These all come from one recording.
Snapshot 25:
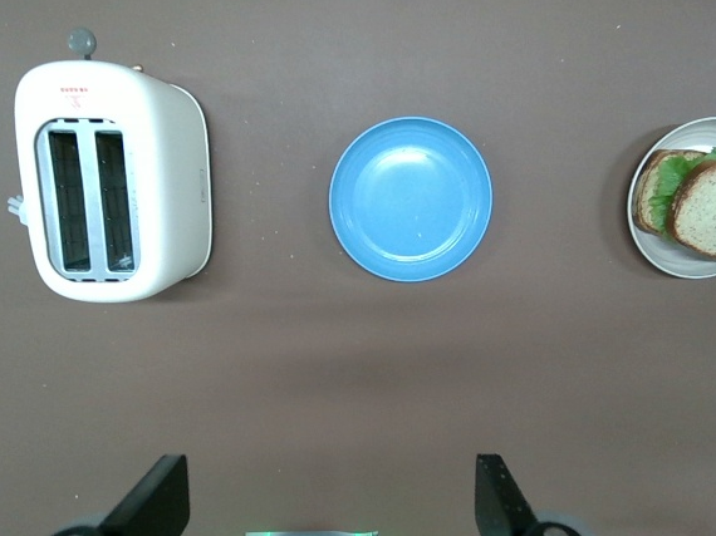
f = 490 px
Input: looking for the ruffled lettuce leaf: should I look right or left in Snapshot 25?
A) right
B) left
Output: A
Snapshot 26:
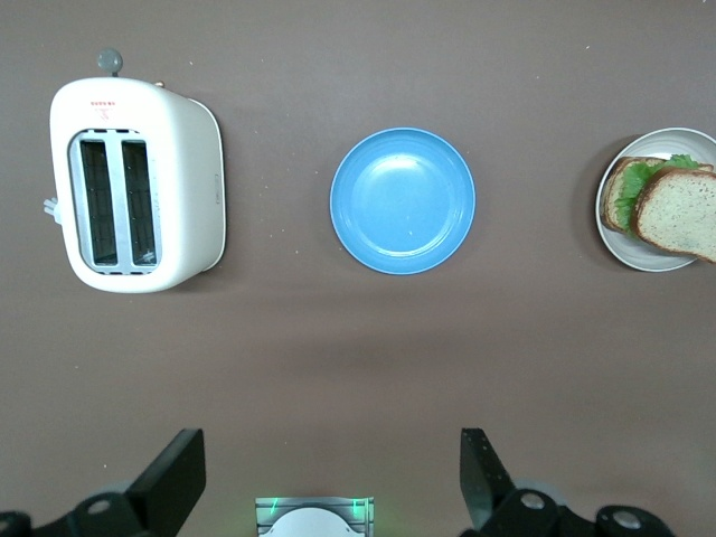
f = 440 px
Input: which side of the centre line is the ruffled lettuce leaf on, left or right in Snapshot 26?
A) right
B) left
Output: A
